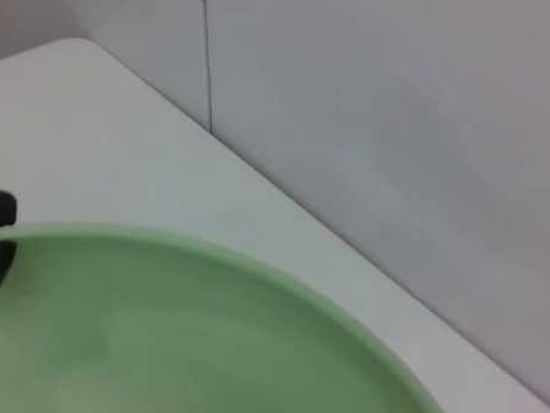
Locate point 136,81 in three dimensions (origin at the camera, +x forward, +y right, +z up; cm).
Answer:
(66.1, -12.6, 11.4)

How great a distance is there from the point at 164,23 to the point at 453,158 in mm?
293

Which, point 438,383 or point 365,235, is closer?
point 438,383

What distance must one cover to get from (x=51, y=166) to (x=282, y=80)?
20.1 centimetres

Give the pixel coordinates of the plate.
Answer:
(172,383)

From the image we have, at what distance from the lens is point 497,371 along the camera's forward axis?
0.44 meters

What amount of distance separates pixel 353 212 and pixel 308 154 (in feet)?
0.17

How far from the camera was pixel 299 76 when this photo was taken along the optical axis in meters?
0.48

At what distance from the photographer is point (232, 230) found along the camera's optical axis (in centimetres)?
52.0

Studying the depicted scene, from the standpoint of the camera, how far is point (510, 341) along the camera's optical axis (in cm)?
42.9

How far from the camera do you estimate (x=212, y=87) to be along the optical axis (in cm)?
57.5

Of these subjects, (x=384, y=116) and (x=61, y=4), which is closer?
(x=384, y=116)

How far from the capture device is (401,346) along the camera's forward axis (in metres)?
0.45

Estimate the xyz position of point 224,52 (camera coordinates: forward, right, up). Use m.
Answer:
(0.538, -0.037, 0.114)

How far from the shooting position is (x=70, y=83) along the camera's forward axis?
65.6 cm

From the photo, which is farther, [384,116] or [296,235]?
[296,235]

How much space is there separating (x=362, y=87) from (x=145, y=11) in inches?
9.90

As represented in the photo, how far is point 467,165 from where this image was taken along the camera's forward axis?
1.300 feet
